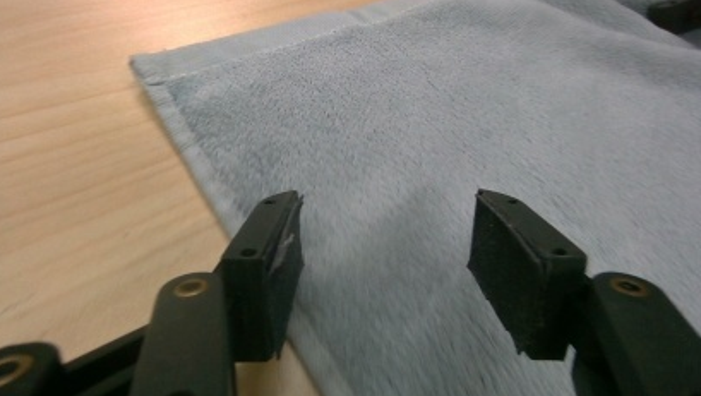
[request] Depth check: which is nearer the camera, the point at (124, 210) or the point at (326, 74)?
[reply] the point at (124, 210)
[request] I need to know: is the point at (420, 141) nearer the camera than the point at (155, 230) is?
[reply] no
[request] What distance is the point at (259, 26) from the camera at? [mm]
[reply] 172 mm
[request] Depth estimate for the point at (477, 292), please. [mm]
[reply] 98 mm
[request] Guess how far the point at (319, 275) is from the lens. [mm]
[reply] 100 mm
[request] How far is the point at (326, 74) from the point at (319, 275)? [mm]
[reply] 95 mm
